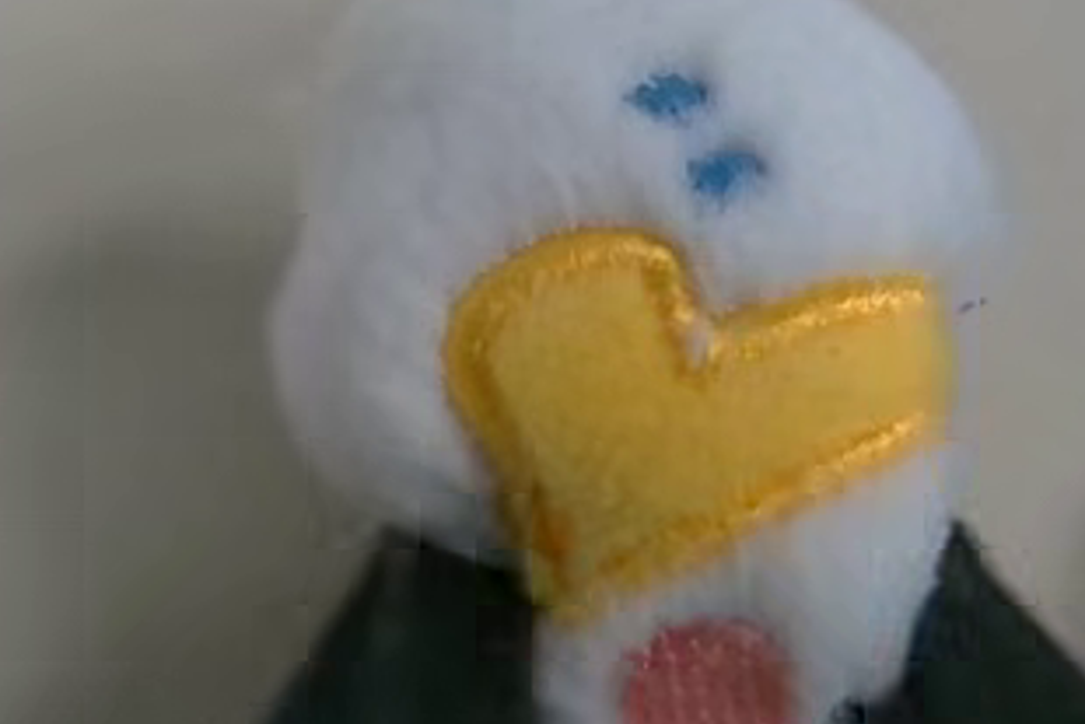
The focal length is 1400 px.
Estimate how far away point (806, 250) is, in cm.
7.2
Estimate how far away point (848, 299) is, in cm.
7.1
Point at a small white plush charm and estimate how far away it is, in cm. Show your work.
Position in the image: (628, 285)
Edge pixels: (291, 420), (936, 553)
Apparent size = √((936 − 291)² + (553 − 420)²) = 659 px
True size ≈ 3.4 cm
Distance = focal length × true size / apparent size = 1400 × 3.4 / 659 = 7.2 cm
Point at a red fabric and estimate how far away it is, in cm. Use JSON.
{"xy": [708, 704], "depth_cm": 6.7}
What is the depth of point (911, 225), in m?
0.075
